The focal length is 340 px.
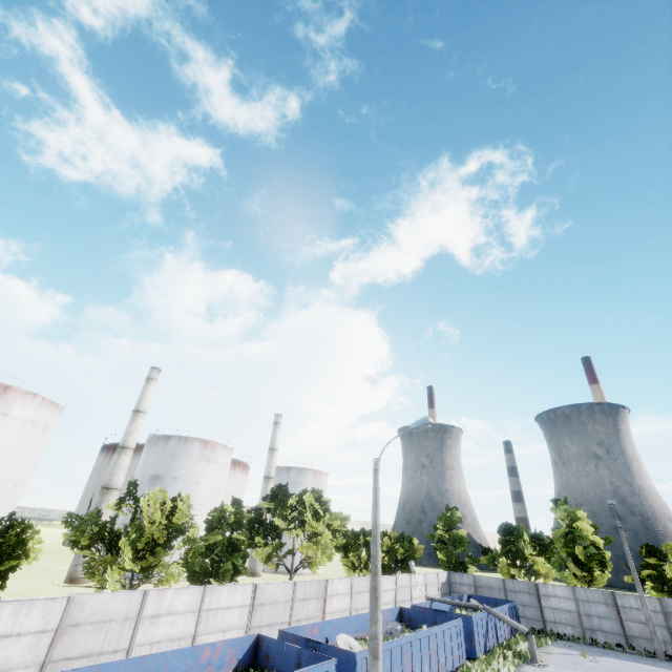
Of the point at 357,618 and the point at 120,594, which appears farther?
the point at 357,618

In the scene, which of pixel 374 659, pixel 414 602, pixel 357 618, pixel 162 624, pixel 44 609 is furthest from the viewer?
pixel 414 602

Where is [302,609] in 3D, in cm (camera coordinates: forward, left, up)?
(2016, 198, -1641)

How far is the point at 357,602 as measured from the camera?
79.1ft

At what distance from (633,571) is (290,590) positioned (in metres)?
28.3

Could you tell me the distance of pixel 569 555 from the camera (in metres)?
32.7

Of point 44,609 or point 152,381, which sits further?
point 152,381

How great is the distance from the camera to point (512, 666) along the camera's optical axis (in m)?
20.3

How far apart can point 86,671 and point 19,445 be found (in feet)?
114

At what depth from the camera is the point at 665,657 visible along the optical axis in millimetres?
24672

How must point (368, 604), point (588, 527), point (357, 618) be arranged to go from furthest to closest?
point (588, 527) > point (368, 604) > point (357, 618)

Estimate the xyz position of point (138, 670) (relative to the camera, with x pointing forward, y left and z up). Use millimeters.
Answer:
(11227, 6613, -11174)

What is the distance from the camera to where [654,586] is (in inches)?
1127

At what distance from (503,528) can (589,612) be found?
408 inches

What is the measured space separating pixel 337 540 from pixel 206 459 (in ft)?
95.7

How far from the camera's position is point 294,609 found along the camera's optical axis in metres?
19.7

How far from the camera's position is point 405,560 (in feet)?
112

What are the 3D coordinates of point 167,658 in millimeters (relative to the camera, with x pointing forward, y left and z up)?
(11953, 5995, -11486)

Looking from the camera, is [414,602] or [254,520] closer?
[254,520]

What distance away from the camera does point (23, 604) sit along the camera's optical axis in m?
11.3

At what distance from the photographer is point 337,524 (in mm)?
27094

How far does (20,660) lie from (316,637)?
40.1ft

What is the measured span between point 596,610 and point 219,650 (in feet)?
107
